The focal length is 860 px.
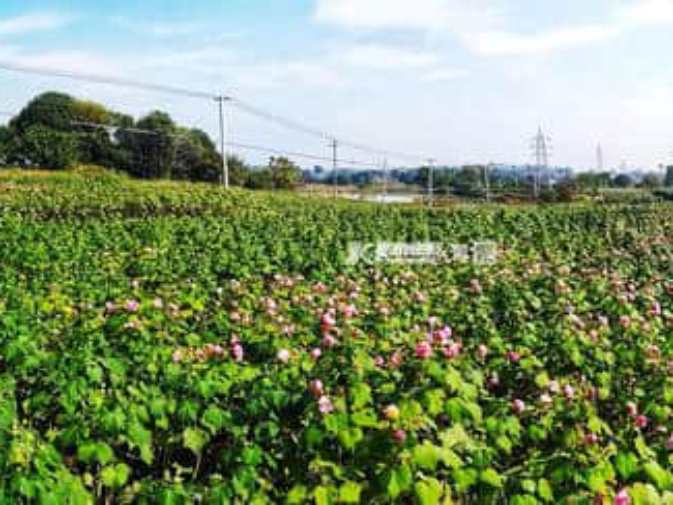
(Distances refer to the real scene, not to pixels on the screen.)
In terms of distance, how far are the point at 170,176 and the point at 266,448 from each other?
67.0m

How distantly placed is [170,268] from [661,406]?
29.6 ft

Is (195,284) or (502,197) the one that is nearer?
(195,284)

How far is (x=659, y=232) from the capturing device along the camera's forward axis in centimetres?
2165

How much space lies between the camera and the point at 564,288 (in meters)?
9.51

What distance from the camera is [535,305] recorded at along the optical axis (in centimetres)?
855

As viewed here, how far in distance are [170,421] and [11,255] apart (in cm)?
1119

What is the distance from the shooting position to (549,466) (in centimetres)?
431

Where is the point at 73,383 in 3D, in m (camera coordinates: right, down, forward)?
(-1.66, 0.84, 5.69)

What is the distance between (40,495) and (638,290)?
7.51 metres

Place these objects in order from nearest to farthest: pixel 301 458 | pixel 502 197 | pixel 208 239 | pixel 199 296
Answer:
1. pixel 301 458
2. pixel 199 296
3. pixel 208 239
4. pixel 502 197

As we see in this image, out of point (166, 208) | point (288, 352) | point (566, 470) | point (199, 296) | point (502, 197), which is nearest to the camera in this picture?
point (566, 470)

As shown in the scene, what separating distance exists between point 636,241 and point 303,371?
15844 mm

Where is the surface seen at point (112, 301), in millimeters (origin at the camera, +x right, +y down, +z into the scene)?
(-2308, 507, 9254)

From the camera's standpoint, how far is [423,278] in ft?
35.9

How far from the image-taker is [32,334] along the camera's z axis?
7.45m

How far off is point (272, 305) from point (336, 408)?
3.12 m

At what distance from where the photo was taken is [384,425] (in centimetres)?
476

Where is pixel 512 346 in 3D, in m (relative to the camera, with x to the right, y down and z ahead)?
(1.39, 0.74, 6.71)

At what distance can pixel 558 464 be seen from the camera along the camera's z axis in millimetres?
4278

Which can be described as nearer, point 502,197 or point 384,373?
point 384,373

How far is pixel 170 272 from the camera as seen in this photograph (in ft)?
41.8

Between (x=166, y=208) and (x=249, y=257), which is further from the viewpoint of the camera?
(x=166, y=208)
